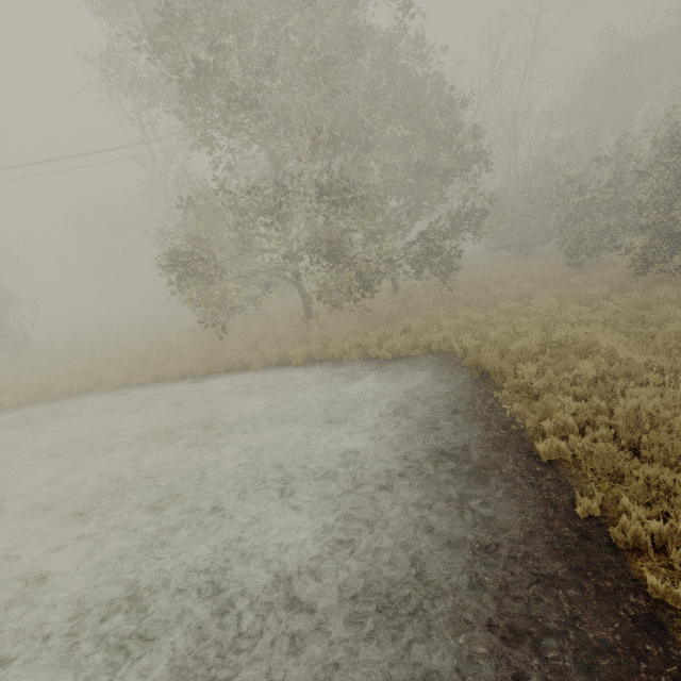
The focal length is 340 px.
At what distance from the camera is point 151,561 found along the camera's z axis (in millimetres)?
5188

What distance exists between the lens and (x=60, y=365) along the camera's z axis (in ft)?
60.3

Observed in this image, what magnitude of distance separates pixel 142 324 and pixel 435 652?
31103mm

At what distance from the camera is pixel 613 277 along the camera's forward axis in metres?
13.3

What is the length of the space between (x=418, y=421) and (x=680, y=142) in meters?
12.3

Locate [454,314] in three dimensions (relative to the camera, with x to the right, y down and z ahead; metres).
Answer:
(4.49, -1.02, 13.37)

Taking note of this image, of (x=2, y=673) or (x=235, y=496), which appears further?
(x=235, y=496)

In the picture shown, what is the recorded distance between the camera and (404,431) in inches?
276

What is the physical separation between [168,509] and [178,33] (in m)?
11.9

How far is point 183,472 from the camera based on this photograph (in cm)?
735

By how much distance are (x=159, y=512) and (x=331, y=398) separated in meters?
4.58

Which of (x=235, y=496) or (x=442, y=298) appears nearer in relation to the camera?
(x=235, y=496)

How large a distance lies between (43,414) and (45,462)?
423cm

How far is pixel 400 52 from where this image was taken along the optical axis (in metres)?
14.5

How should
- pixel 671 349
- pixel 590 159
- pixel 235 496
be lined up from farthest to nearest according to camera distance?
pixel 590 159 > pixel 671 349 > pixel 235 496

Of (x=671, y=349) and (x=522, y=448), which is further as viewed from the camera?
(x=671, y=349)

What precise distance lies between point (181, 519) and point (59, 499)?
3685mm

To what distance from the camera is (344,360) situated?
11.6 metres

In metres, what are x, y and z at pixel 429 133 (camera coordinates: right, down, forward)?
(3.72, -8.68, 14.27)

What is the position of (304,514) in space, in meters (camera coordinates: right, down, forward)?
(-0.57, 2.76, 5.41)

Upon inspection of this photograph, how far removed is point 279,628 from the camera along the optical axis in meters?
3.84

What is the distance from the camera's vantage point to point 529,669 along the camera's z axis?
9.93ft

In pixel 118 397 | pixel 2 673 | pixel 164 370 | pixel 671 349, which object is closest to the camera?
pixel 2 673
